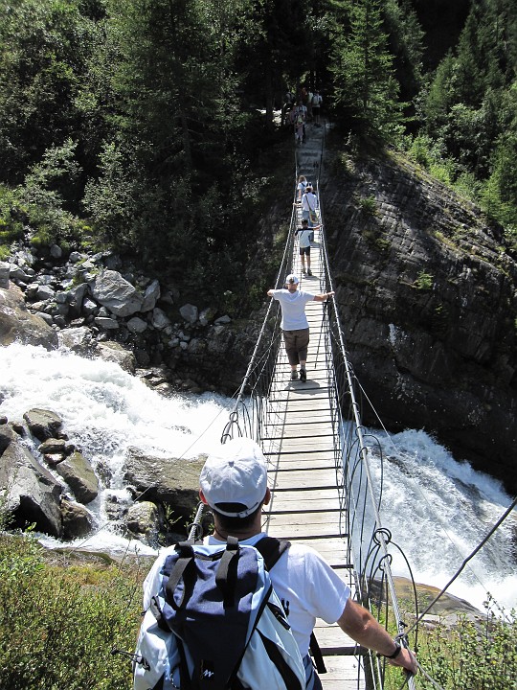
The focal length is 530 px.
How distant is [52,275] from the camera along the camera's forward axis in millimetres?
11273

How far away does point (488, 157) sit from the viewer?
21.0m

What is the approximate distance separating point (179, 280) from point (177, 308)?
0.72 meters

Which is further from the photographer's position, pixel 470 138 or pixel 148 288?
pixel 470 138

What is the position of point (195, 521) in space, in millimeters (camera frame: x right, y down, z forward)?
(-296, 833, 2514)

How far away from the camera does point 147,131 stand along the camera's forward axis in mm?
12516

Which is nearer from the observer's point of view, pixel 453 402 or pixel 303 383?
pixel 303 383

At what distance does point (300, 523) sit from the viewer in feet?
12.6

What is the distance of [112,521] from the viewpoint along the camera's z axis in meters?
6.82

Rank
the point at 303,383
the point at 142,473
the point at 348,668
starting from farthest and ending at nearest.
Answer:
the point at 142,473 > the point at 303,383 > the point at 348,668

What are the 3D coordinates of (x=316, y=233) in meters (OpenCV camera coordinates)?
(1.26, -2.43, 11.59)

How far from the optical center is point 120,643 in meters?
3.46

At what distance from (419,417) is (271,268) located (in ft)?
14.5

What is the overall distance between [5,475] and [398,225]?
30.6 ft

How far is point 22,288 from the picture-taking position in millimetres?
10711

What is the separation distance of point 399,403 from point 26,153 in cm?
1088

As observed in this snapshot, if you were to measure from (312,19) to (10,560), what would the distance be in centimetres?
1459

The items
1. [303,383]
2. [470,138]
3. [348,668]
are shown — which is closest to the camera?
[348,668]

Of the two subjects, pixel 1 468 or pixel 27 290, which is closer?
pixel 1 468

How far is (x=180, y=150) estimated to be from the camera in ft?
43.4

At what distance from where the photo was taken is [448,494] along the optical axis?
31.2ft

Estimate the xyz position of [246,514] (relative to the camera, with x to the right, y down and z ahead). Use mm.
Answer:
(-36, 504, 1589)

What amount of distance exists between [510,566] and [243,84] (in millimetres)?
12481
